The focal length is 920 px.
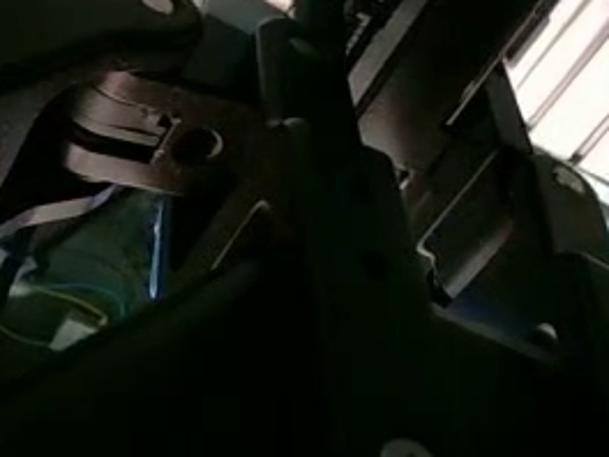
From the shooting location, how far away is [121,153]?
111 millimetres

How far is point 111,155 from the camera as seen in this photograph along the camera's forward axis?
0.109 metres

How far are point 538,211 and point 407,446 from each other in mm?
54

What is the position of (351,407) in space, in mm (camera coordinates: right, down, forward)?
(4, 13, 73)

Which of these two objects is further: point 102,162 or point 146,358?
point 102,162

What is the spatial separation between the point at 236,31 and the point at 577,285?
53mm

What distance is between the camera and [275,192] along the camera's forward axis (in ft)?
0.308

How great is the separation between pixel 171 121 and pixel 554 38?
17.28 inches

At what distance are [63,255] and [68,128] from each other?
5.349 feet

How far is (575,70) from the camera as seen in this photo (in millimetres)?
521

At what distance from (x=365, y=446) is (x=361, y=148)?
0.127ft

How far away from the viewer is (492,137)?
5.06 inches

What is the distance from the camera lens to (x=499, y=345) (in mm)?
93

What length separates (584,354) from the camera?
0.093 meters

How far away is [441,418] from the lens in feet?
0.248

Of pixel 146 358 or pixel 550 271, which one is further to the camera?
pixel 550 271

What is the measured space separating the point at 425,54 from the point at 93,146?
0.048 metres

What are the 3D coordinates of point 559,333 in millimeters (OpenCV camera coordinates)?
(27, 11, 100)

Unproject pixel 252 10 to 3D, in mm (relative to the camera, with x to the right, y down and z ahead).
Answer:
(-7, -31, 128)

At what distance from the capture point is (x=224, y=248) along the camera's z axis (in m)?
0.103
